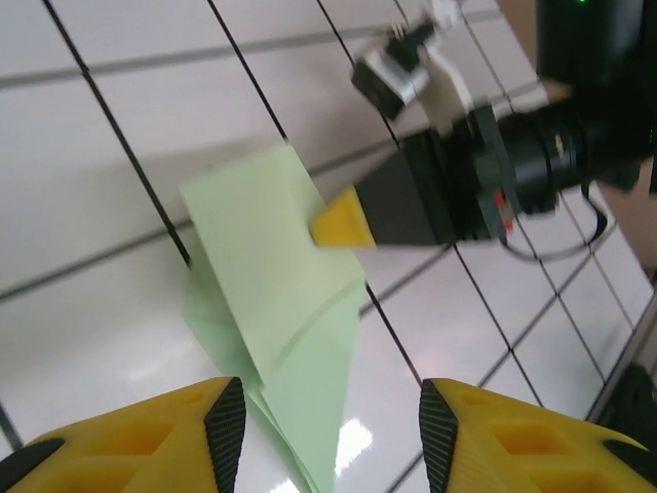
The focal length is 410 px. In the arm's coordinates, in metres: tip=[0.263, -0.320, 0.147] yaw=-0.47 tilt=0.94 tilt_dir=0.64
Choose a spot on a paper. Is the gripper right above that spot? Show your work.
Paper: pixel (272, 305)
Where the gripper would land: (189, 396)
Offset right in the image ≈ 0.030 m
Offset up in the image ≈ 0.044 m
Image right, in the arm's axes = (cos(yaw), sin(yaw)) = (cos(-0.47), sin(-0.47)) = (0.892, -0.453)
Image up, in the arm's axes = (-sin(yaw), cos(yaw)) = (0.453, 0.892)
Move = offset right · image right + offset up · image up = 0.030 · (0.892, -0.453) + 0.044 · (0.453, 0.892) = (0.047, 0.026) m
Goal = tip + move = (0.263, -0.320) + (0.047, 0.026) = (0.310, -0.294) m
Length of the move = √(0.047² + 0.026²) = 0.054 m
Lined up (within 0.02 m)? 0.054 ≥ 0.02, so no
